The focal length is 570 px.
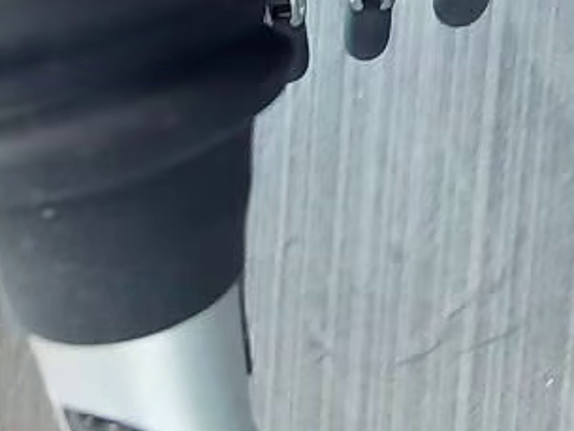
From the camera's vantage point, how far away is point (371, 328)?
2.489 ft

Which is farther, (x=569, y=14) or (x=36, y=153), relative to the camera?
(x=569, y=14)

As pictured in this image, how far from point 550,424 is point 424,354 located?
140mm

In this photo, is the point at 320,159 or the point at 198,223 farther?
the point at 320,159

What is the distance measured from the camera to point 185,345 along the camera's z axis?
0.180 ft

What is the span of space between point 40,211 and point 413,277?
2.277 feet

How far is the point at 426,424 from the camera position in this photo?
28.55 inches

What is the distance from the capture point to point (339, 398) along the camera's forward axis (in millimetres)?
802

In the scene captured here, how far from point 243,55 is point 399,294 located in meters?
0.698

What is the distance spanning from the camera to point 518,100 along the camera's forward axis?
61.7cm

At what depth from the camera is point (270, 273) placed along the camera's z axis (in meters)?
0.861

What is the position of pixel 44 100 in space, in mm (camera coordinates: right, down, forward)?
(-19, -9, 43)

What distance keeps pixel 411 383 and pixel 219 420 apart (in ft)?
2.280

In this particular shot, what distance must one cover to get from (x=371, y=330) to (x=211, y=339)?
2.332 feet

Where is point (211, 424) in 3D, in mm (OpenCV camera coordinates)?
(-10, 27, 74)

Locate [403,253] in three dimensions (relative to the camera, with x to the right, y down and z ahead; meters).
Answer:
(0.139, 0.044, 0.719)

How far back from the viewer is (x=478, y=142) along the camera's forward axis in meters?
0.646

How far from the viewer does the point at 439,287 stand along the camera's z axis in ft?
2.278

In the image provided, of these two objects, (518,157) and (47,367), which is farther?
(518,157)

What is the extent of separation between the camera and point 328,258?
0.790 m

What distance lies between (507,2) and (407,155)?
0.640ft
